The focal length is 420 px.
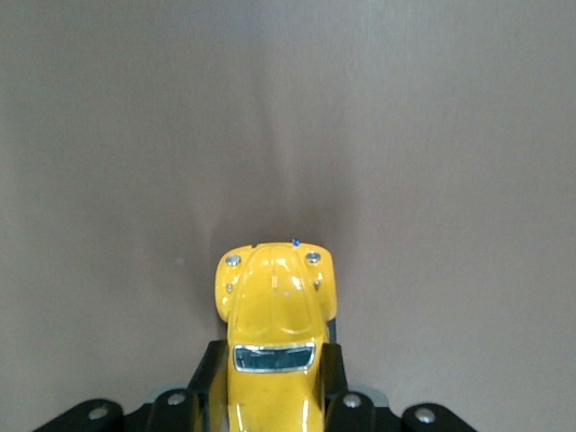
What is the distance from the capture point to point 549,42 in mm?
168

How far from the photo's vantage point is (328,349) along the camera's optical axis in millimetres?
149

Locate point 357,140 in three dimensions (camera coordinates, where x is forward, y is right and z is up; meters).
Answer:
(0.174, 0.029, 0.032)

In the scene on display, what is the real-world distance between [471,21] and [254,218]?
0.121m

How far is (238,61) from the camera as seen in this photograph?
0.172 m

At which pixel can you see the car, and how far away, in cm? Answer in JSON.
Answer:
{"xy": [273, 311], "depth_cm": 15.3}

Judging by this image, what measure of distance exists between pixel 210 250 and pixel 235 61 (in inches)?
3.13

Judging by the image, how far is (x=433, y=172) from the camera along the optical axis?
175 millimetres

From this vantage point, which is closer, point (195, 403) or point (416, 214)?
point (195, 403)

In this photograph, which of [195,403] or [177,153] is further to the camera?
[177,153]

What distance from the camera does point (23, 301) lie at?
18.5 centimetres

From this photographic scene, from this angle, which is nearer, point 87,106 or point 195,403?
point 195,403

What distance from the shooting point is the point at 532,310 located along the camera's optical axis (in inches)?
7.07

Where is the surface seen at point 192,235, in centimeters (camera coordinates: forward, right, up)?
(18.0, -4.1, -0.8)

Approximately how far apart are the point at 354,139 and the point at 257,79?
47mm

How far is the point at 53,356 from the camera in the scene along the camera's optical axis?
187 millimetres

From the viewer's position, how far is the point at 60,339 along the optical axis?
18.6cm

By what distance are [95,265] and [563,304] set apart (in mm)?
205
